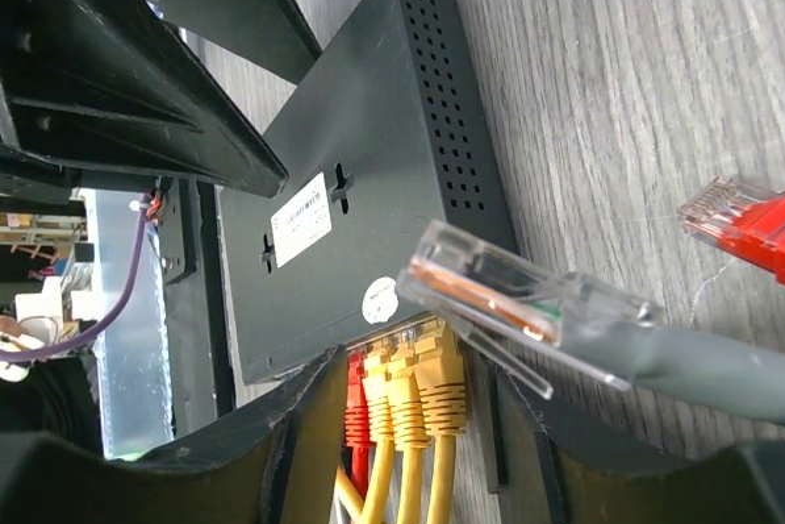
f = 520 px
Is the loose red connector at pixel (777, 241) rightward of where the gripper currently is? (yes/no)

yes

How far does the red plug at pixel (356, 411) sit from the gripper fingertips? Use a full sentence.

Right now, the red plug at pixel (356, 411) is 3.5 centimeters from the gripper tips.

how far away is the loose red connector at pixel (777, 241) from the camera in this shot
Use a full sentence.

The loose red connector at pixel (777, 241) sits 8.4 centimeters from the camera.

